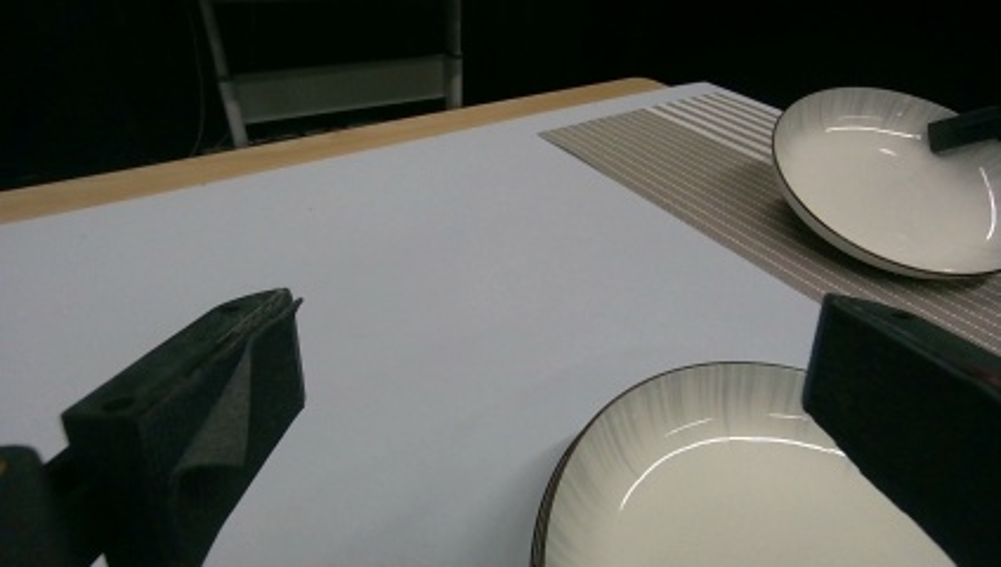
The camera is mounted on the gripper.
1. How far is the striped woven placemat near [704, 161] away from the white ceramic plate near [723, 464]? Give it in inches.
13.0
